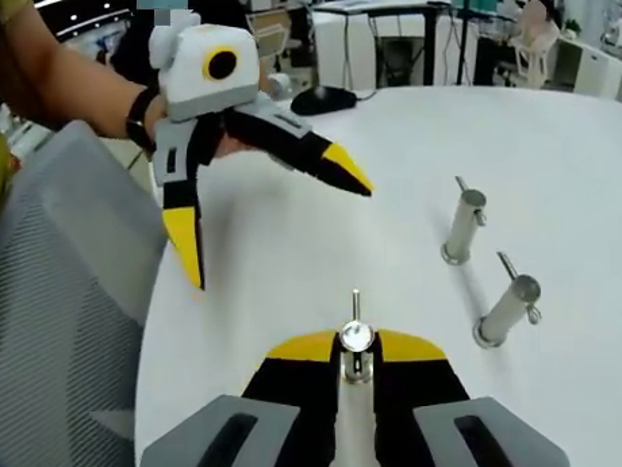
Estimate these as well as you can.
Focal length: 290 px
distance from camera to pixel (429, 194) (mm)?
Around 273 mm.

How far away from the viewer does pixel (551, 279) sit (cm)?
Around 17.9 cm.

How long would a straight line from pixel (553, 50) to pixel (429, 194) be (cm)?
Around 409.5 cm.

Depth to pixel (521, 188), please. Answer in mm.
Around 257 mm.

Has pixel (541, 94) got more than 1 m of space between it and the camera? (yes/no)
No.

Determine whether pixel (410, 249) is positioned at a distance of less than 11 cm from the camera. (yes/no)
No.

